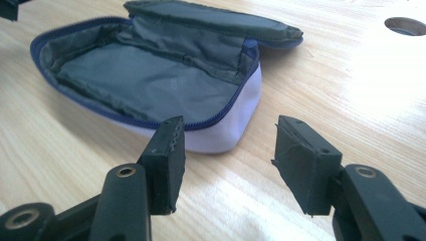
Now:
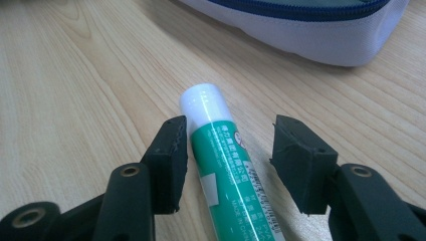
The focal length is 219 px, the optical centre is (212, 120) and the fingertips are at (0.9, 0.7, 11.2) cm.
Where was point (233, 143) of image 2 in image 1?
out of view
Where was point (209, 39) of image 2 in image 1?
[109, 134]
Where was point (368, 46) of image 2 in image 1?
[227, 139]
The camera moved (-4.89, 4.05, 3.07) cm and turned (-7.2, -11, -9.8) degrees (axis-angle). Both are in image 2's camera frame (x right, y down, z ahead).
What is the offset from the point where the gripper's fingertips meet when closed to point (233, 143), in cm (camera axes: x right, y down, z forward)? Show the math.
In image 1: out of view, so can't triangulate
Depth by eye ≈ 8.6 cm
Right of the camera = (x − centre x) × depth ÷ focal length = (233 − 212) × 8.6 ÷ 219 = 0.8 cm
Down from the camera = (y − centre y) × depth ÷ focal length = (143 − 120) × 8.6 ÷ 219 = 0.9 cm
Offset = (right, down, depth) − fingertips = (0.8, 0.9, 8.6) − (0.9, 0.7, 11.2) = (-0.1, 0.2, -2.6) cm
If I closed now, would that point be between the fingertips? maybe
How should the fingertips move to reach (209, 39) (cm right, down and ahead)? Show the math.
In image 1: (109, 134)
Lens distortion: small
Corrected for the turn = (109, 134) rotated by (7.2, 11, 9.8) degrees = (158, 93)
Shift in y = 93 − 39 = 54 px
Pixels from centre = 93 − 120 = -27 px
Depth = (focal length × move down − pixels from centre × move ahead) ÷ shift = (219 × 4.05 − (-27) × 3.07) ÷ 54 = (886.95 − (-82.89)) ÷ 54 = 969.84 ÷ 54 = 18.0 cm
Right of the camera = (x − centre x) × depth ÷ focal length = (209 − 212) × 18.0 ÷ 219 = -0.2 cm
Down from the camera = (y − centre y) × depth ÷ focal length = (39 − 120) × 18.0 ÷ 219 = -6.7 cm
Offset = (right, down, depth) − fingertips = (-0.2, -6.7, 18.0) − (0.9, 0.7, 11.2) = (-1.1, -7.4, 6.8) cm
If I closed now, would that point be between the fingertips? no
